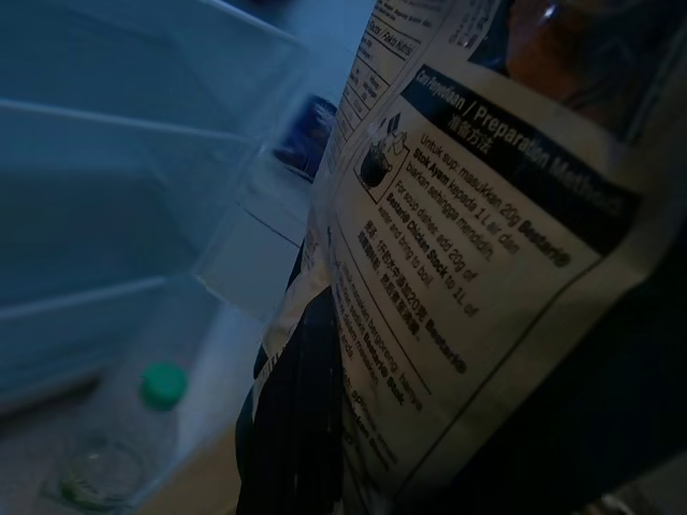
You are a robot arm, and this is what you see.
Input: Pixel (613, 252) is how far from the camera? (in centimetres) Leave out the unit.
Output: 6.2
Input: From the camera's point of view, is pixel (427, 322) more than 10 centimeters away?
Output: no
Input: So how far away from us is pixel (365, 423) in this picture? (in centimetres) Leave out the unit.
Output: 7.1
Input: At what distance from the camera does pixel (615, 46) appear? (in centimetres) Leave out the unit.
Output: 6.6
